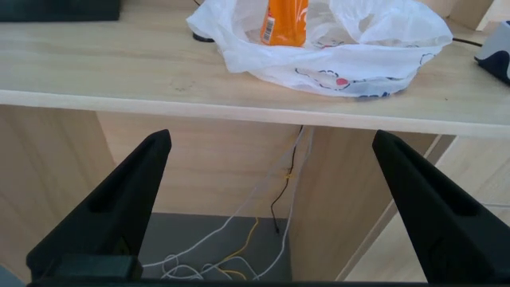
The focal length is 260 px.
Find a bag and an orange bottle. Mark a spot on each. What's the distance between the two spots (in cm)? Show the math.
Bag: at (374, 38), depth ≈ 38.0 cm
Orange bottle: at (284, 27), depth ≈ 35.1 cm
Gap across the image ≈ 13.8 cm
Depth gap = 38.0 − 35.1 = 2.9 cm
Total distance = √(gap across the image² + depth gap²) = √(13.8² + 2.9²) = 14.1 cm
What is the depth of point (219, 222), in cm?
117.5
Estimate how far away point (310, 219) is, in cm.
83.6
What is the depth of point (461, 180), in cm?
38.1
